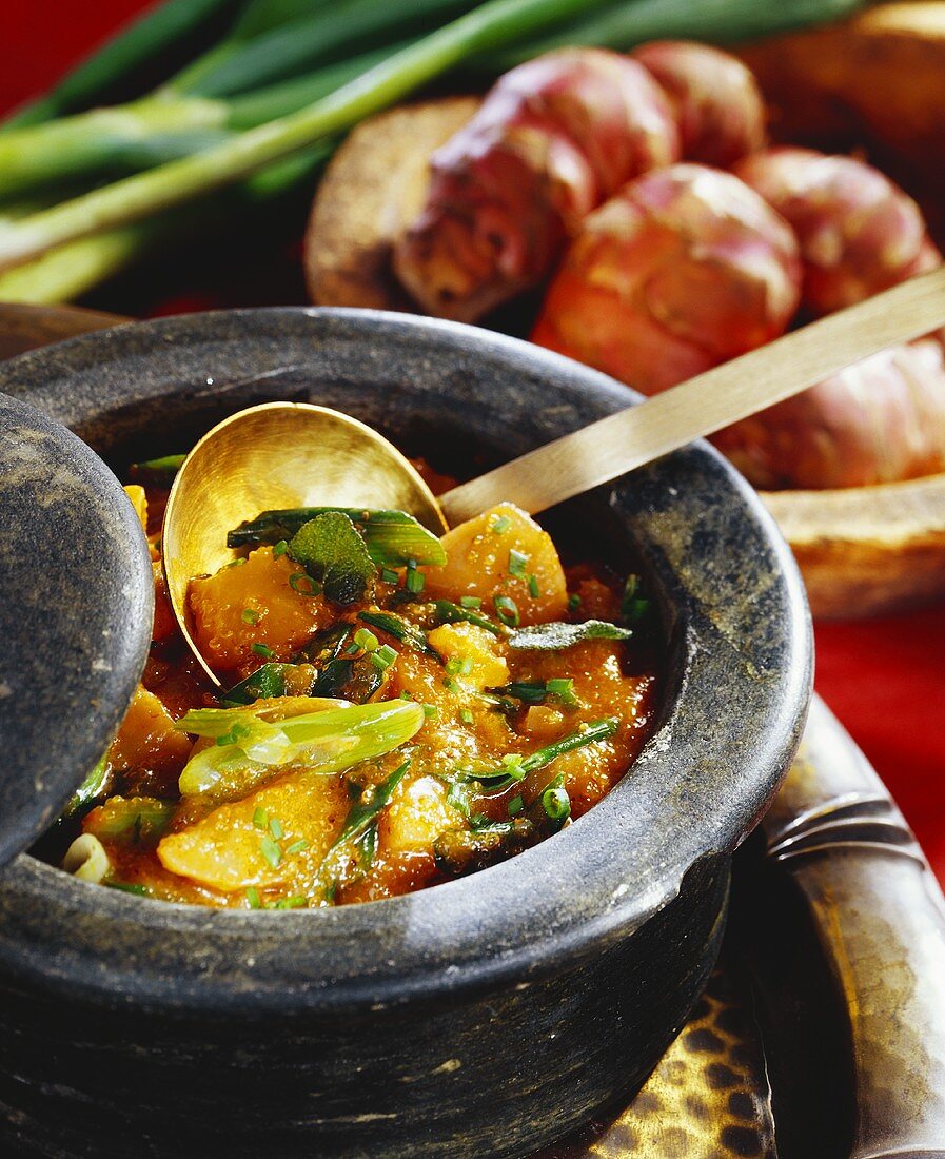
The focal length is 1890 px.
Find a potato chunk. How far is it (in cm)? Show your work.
Location: (255, 841)
Endpoints: (164, 868), (348, 806)
Size in pixels = √((348 − 164)² + (868 − 806)²) = 194 px
Actual size ≈ 4.1 cm
Distance = focal length × actual size / size in pixels = 1890 × 4.1 / 194 = 39.9 cm
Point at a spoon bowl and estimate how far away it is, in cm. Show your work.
Location: (278, 482)
Endpoints: (162, 532), (392, 444)
Size in pixels = √((392 − 162)² + (532 − 444)²) = 246 px
Actual size ≈ 6.4 cm
Distance = focal length × actual size / size in pixels = 1890 × 6.4 / 246 = 49.2 cm
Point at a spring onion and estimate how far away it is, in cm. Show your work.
Location: (290, 742)
Endpoints: (185, 765), (422, 721)
Size in pixels = √((422 − 185)² + (765 − 721)²) = 241 px
Actual size ≈ 5.3 cm
Distance = focal length × actual size / size in pixels = 1890 × 5.3 / 241 = 41.6 cm
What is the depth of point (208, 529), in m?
0.481
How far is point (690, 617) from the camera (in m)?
0.456
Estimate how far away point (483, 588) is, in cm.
47.0
